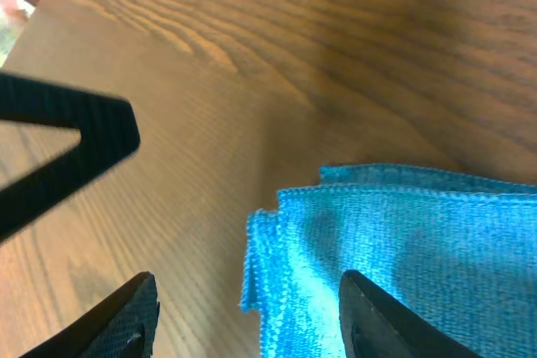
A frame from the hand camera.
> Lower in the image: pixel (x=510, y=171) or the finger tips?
The finger tips
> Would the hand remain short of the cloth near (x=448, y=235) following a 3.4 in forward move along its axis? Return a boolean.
False
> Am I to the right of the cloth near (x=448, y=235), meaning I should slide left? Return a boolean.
False
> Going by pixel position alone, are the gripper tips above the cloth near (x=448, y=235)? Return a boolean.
False
